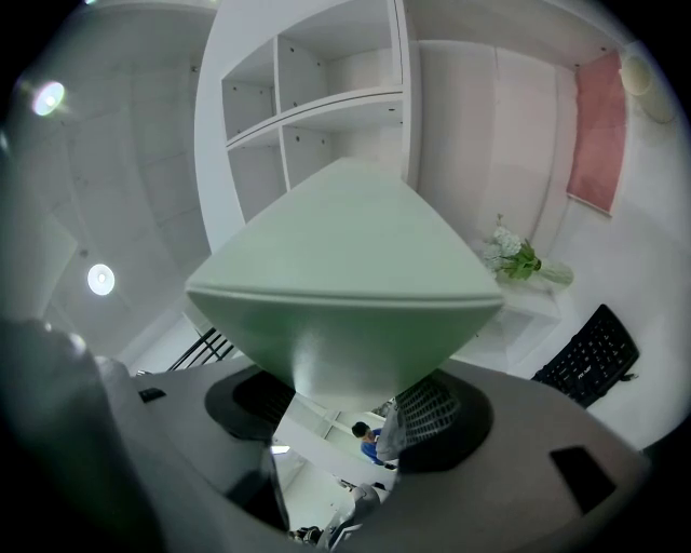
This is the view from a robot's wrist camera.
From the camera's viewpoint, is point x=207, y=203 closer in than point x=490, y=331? no
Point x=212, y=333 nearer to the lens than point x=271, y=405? no
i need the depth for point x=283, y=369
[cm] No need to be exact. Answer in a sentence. The distance between the lens and point x=283, y=369 is 5 cm.
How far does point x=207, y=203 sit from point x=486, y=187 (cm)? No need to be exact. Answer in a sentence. Going straight from point x=486, y=187 to point x=207, y=203 covers 196 cm.
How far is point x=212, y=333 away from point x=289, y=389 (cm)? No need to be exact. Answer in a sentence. The distance separating point x=212, y=333 and point x=289, y=389 is roughly 283 cm.
